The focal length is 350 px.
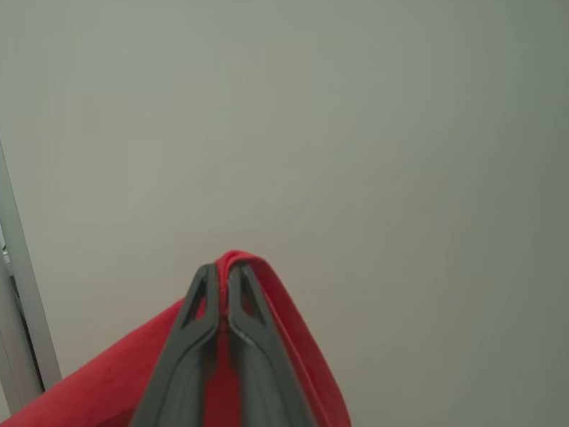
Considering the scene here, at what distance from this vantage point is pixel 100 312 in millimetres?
317

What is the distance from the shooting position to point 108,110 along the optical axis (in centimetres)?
30.9

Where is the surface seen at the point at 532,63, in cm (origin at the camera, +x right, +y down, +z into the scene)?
(21.5, -13.1, 35.5)

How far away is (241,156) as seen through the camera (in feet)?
1.079

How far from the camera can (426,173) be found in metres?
0.350

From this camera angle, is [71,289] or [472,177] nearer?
[71,289]

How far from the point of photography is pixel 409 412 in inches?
14.65

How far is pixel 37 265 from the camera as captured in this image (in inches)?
12.30

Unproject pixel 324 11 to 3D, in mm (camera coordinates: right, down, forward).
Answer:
(33, -176, 332)

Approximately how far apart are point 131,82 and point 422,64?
0.850ft

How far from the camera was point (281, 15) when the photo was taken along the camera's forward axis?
0.328 metres

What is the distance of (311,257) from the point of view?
0.347m

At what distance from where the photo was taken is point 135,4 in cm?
31.8

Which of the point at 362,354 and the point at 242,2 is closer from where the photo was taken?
the point at 242,2

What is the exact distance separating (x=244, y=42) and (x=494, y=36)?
0.217 metres

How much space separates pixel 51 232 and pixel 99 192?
6.8 centimetres

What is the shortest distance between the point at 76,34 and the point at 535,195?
45.1 cm

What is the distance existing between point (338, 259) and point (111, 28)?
0.999 feet

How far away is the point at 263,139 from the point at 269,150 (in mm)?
12

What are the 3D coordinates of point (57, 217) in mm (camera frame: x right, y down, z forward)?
(-228, 3, 324)
